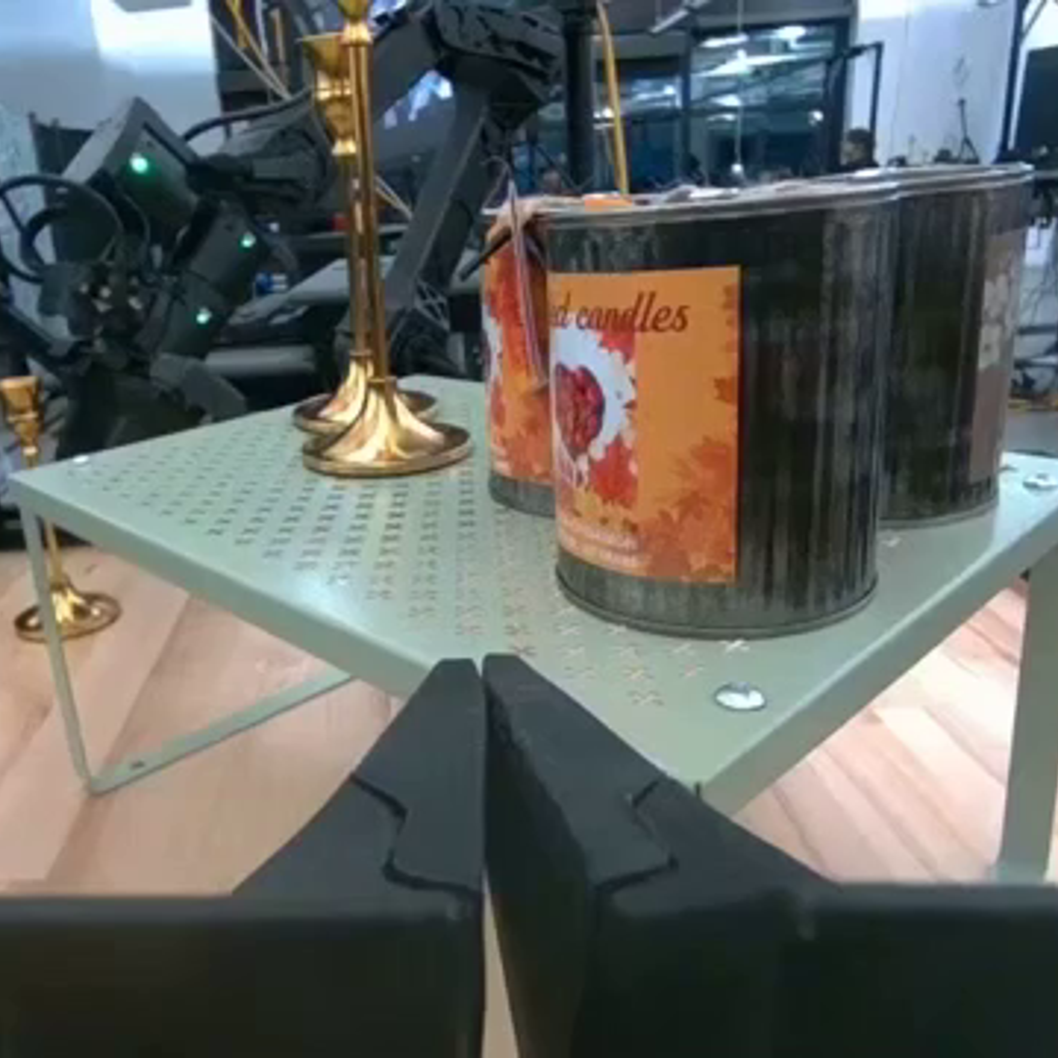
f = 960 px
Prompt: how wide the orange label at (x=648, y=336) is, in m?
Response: 0.036 m

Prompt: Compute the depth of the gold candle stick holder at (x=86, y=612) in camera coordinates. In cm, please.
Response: 62.9 cm

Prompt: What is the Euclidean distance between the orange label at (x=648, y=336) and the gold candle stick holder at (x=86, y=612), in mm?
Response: 529 mm

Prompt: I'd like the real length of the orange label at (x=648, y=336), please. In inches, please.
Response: 2.3 in

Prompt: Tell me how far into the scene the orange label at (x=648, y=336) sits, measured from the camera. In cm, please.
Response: 17.1 cm

